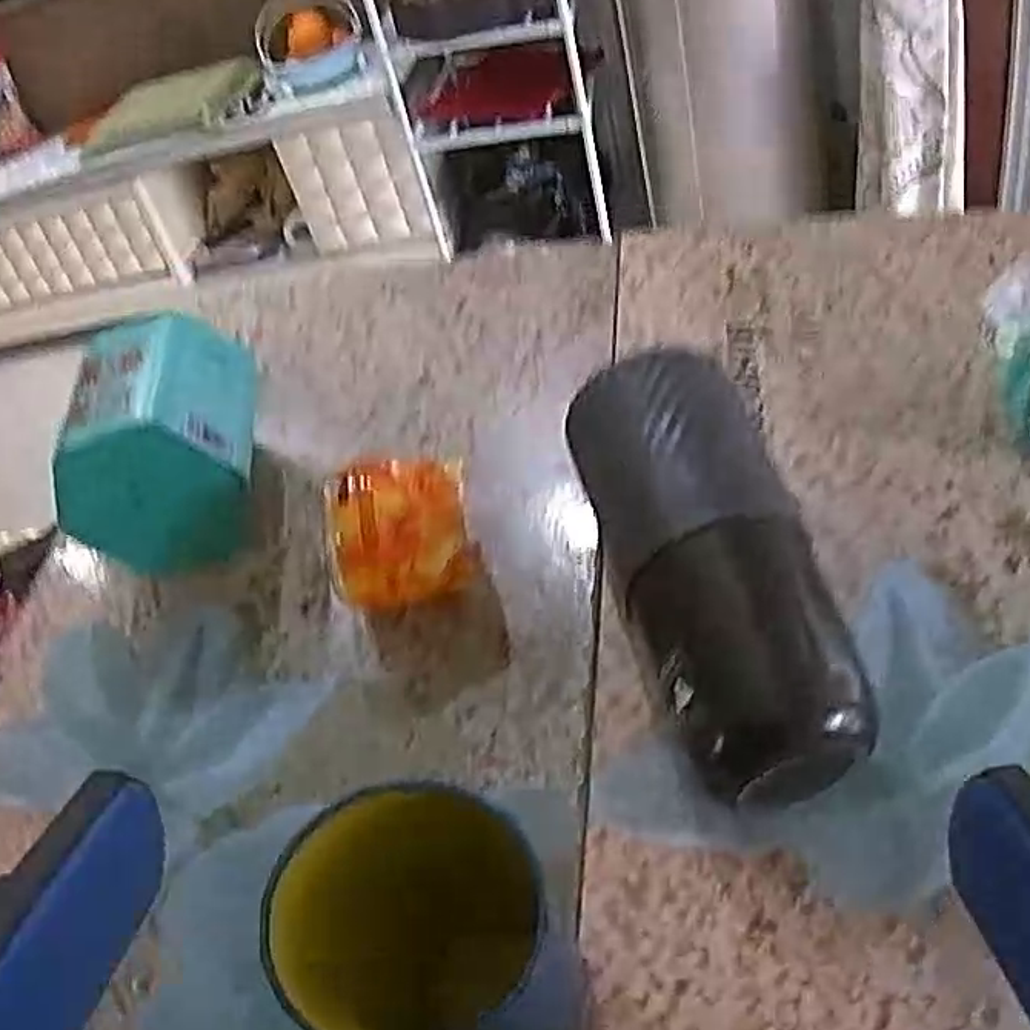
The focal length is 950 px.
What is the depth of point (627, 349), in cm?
50.2
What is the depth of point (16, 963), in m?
0.07
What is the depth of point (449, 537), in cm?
38.2
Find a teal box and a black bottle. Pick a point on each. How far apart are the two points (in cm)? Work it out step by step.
Teal box: at (154, 448), depth ≈ 40.1 cm
Black bottle: at (744, 641), depth ≈ 30.2 cm
Offset in the image plane ≈ 25.4 cm
Depth offset = 40.1 - 30.2 = 9.9 cm
Total distance = sqrt(offset in the image plane^2 + depth offset^2) = sqrt(25.4^2 + 9.9^2) = 27.3 cm
